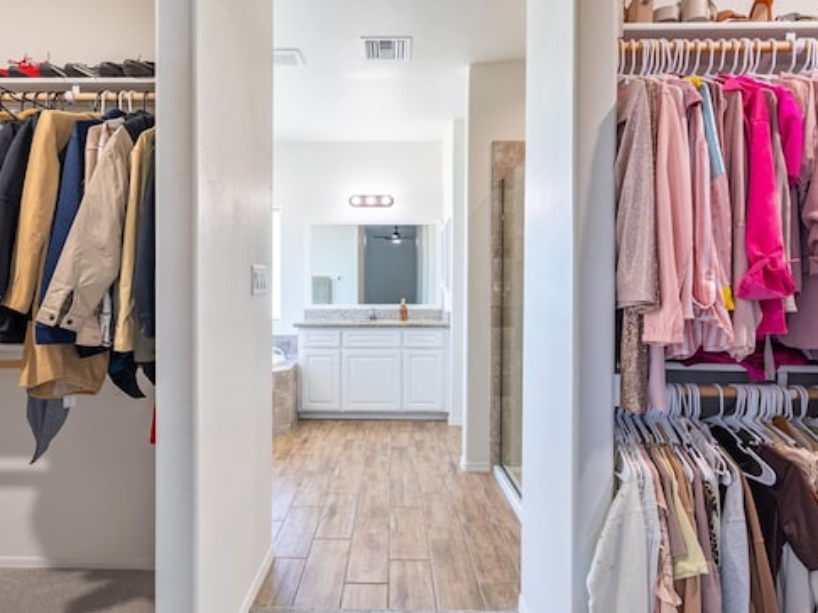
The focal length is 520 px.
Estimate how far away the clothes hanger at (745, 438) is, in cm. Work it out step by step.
Opposite edges: (719, 388), (774, 486)
Physical size ≈ 29.6 cm
Apparent size = sqrt((774 - 719)^2 + (486 - 388)^2) = 112 px
Depth = focal length * physical size / apparent size = 520 * 29.6 / 112 = 137.4 cm
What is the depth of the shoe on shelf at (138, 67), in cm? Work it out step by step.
Opposite edges: (122, 67), (155, 69)
Physical size ≈ 12.7 cm
Apparent size = sqrt((155 - 122)^2 + (69 - 67)^2) = 33 px
Depth = focal length * physical size / apparent size = 520 * 12.7 / 33 = 200.1 cm
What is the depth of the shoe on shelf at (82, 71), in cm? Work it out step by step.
Opposite edges: (63, 70), (95, 70)
Physical size ≈ 12.2 cm
Apparent size = 95 - 63 = 32 px
Depth = focal length * physical size / apparent size = 520 * 12.2 / 32 = 198.2 cm
